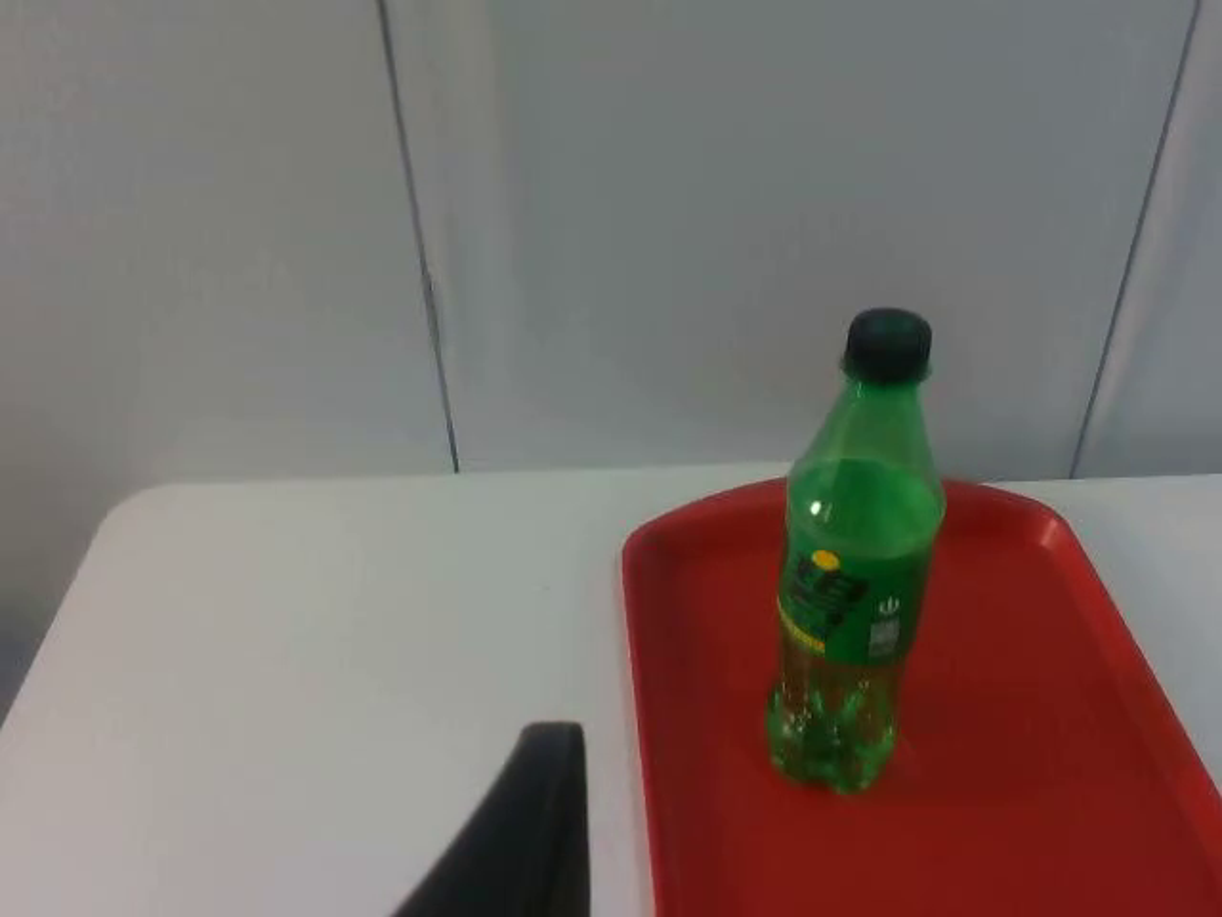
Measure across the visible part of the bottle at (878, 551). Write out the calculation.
Actual span ≈ 5.5 cm
Endpoints: (786, 544), (930, 556)
Span in pixels = √((930 - 786)² + (556 - 544)²) = 144 px
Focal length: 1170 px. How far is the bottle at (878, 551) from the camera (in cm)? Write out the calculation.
Distance from the camera = focal length × actual span / span in pixels = 1170 × 5.5 / 144 = 44.7 cm
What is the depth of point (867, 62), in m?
0.580
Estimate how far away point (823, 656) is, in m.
0.481
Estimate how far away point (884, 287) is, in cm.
66.3
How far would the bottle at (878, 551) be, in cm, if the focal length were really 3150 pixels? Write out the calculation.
Distance from the camera = focal length × actual span / span in pixels = 3150 × 5.5 / 144 = 120.3 cm
